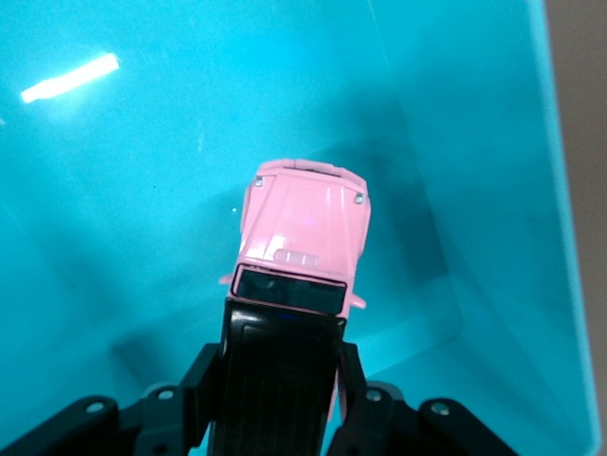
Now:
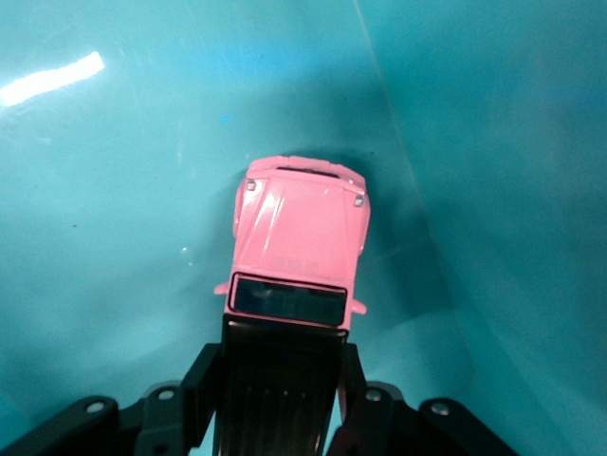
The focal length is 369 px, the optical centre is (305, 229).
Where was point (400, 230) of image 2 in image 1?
[403, 199]
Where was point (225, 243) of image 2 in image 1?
hidden
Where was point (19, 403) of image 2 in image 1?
[99, 329]
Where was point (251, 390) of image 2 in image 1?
moved
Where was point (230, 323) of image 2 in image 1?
moved
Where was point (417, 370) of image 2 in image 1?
[415, 318]
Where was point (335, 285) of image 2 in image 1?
moved
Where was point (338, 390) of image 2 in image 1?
on the gripper
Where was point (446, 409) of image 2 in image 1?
on the gripper
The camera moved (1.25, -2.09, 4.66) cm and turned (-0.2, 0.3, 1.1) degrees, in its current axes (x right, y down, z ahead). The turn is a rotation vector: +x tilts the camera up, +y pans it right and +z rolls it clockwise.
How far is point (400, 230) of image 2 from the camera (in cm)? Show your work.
In image 1: (403, 199)
Lens distortion: small
Without the rotation = (403, 199) rotated by (0.2, -0.3, -1.1) degrees = (400, 196)
Disparity in y = 196 − 230 = -34 px
Pixels from centre = 196 − 229 = -33 px
Depth = (focal length × move down − pixels from centre × move ahead) ÷ disparity = (369 × (-2.09) − (-33) × 4.66) ÷ (-34) = (-771.21 − (-153.78)) ÷ (-34) = -617.43 ÷ (-34) = 18.2 cm
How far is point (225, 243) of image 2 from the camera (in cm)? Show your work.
In image 1: hidden, so can't triangulate
Depth ≈ 16.9 cm
